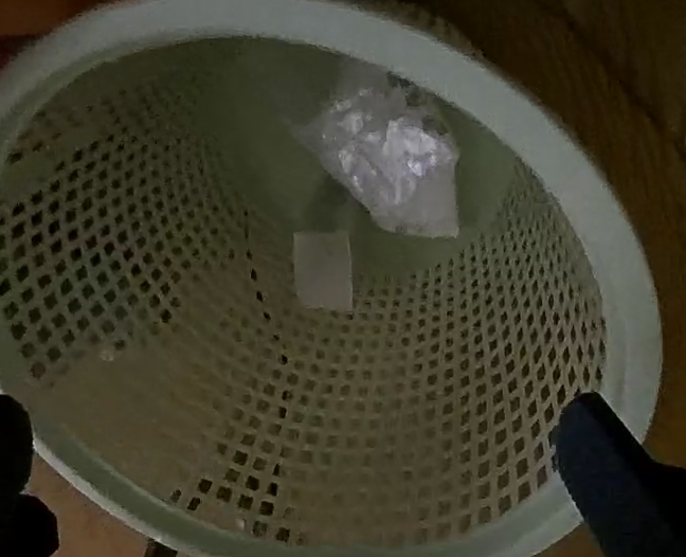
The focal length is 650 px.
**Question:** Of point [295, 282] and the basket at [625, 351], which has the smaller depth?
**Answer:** The basket at [625, 351].

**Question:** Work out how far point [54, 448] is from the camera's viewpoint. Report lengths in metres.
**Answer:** About 0.255m.

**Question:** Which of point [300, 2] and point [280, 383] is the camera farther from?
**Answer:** Point [280, 383].

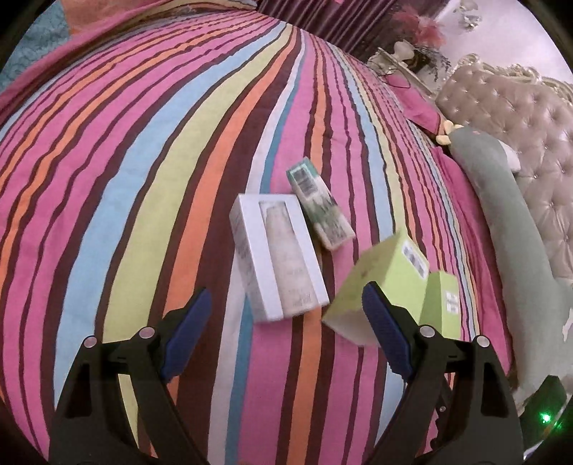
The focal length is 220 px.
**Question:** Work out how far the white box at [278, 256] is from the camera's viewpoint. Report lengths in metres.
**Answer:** About 0.134m.

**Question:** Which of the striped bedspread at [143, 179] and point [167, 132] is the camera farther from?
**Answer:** Point [167, 132].

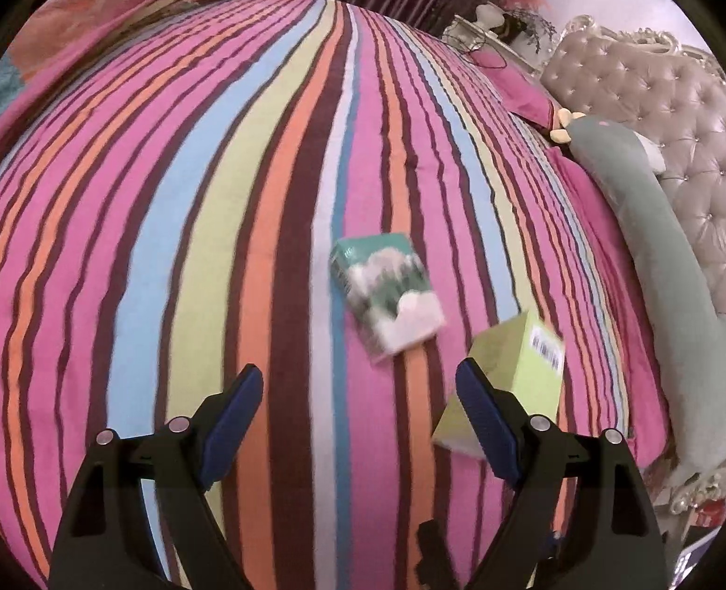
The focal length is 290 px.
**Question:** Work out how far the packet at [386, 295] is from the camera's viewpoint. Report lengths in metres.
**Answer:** About 0.159m.

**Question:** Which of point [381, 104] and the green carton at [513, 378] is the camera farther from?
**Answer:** Point [381, 104].

